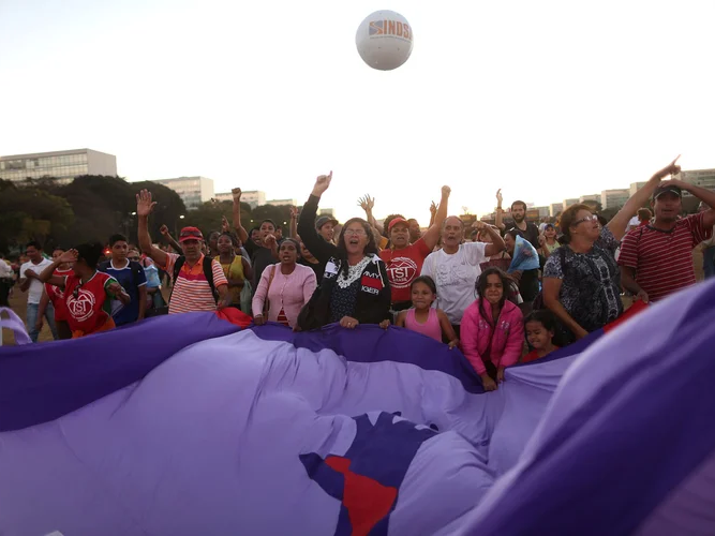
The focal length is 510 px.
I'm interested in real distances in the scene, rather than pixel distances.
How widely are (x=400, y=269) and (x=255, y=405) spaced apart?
7.79ft

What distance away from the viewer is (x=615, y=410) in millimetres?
1091

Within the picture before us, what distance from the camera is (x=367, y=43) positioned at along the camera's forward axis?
8523 millimetres

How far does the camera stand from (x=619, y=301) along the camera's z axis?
3636 mm

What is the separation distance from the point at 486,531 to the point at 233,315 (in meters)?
3.46

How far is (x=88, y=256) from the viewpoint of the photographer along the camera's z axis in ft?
15.1

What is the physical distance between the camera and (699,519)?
135 centimetres

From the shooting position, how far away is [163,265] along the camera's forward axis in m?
5.69

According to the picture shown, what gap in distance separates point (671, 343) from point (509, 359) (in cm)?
272

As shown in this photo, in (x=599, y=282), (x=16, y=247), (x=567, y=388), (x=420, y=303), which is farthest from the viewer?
(x=16, y=247)

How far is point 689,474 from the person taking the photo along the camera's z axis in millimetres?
1031

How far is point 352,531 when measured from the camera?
2.14 meters

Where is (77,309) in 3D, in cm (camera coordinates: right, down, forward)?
(-250, 37, 453)

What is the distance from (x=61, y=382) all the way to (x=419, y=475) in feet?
7.66

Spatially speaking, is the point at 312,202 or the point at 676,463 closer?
the point at 676,463

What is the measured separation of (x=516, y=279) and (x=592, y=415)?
4.94m

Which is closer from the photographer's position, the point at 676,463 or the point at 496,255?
the point at 676,463

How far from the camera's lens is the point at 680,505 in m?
1.34

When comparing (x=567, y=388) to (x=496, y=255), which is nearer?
(x=567, y=388)

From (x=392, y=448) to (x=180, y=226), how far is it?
6085 centimetres

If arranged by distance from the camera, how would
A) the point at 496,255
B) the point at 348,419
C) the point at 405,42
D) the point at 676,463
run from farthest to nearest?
the point at 405,42 → the point at 496,255 → the point at 348,419 → the point at 676,463

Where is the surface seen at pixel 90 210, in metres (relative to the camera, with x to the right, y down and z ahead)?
(-25.09, -5.39, 47.76)

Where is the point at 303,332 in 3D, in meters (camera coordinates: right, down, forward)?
(-0.43, 0.53, 4.11)
